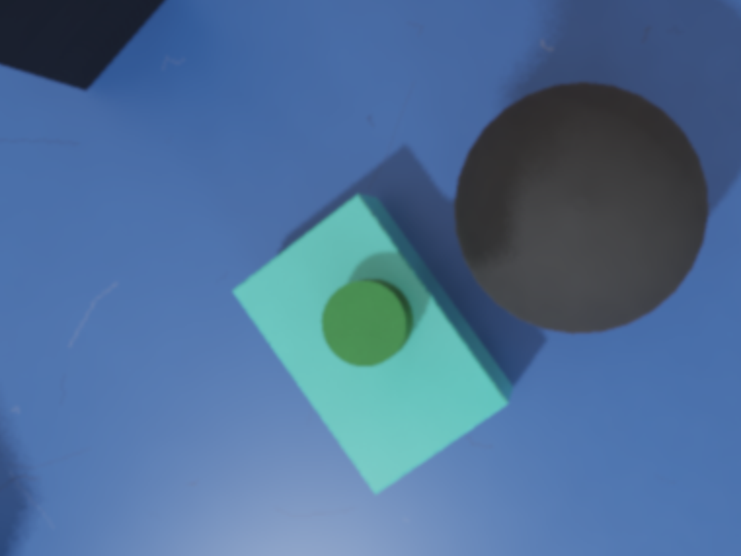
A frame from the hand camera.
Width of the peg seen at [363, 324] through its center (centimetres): 2.1
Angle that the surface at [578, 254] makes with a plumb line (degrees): 68
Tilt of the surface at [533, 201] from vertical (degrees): 69
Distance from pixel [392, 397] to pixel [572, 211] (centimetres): 7.3
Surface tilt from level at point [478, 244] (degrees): 55
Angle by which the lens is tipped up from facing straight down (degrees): 14
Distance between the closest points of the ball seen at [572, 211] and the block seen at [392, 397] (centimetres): 1.4
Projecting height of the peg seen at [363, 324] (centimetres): 0.9
